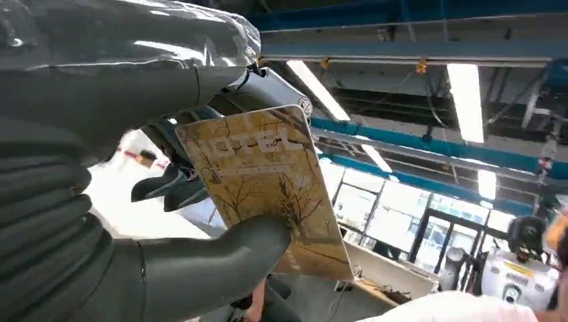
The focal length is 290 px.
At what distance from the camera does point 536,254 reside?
1322mm

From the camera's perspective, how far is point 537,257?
1.31 metres

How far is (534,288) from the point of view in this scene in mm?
1250

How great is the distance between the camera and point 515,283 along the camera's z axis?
1282 mm

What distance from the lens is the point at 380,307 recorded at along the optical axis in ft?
7.13

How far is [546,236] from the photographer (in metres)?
1.28

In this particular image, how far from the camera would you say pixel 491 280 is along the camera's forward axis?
134.8cm

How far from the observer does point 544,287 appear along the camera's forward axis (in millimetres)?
1242
